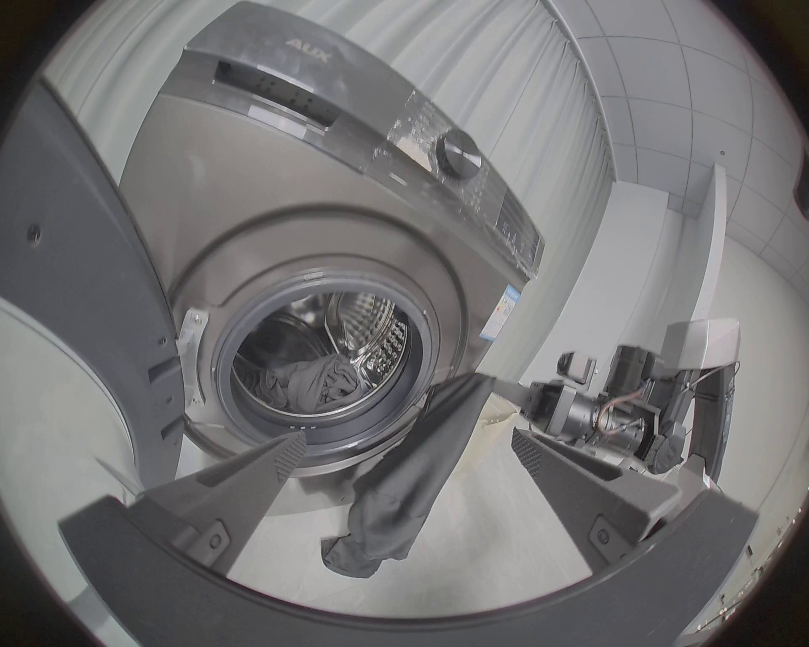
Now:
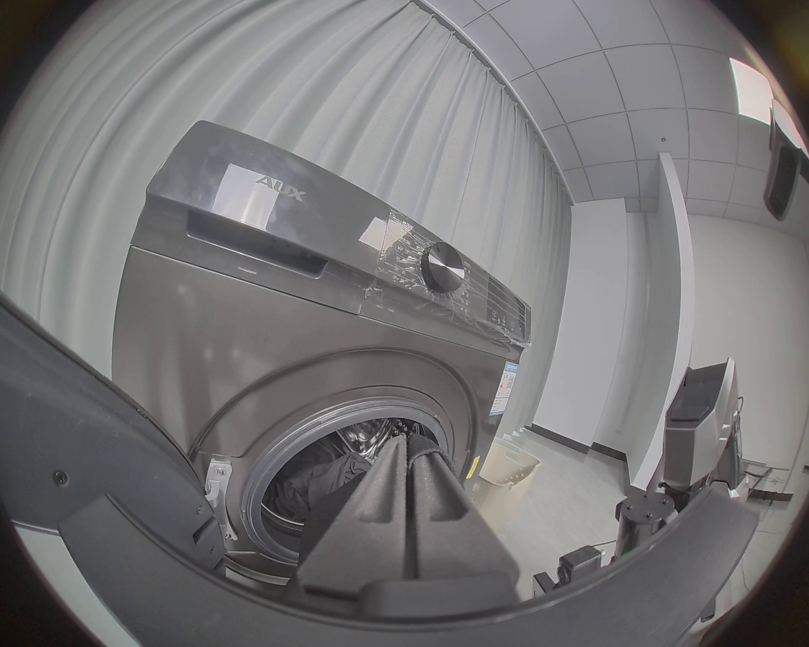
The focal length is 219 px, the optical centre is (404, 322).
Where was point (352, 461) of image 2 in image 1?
[337, 362]
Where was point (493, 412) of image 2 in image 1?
[483, 335]
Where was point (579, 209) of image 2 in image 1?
[621, 187]
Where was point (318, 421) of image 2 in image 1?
[302, 278]
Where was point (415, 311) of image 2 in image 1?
[422, 189]
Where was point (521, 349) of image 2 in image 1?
[526, 279]
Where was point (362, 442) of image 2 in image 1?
[350, 350]
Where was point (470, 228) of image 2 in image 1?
[502, 166]
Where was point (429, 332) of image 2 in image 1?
[433, 216]
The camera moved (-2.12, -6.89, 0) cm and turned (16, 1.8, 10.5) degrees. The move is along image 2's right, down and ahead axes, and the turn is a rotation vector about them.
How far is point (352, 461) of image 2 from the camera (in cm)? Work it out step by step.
Same point in image 1: (337, 362)
Lens distortion: too large to triangulate
Estimated depth ≈ 46.2 cm
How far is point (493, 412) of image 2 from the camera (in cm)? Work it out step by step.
Same point in image 1: (483, 335)
Lens distortion: too large to triangulate
Estimated depth ≈ 39.9 cm
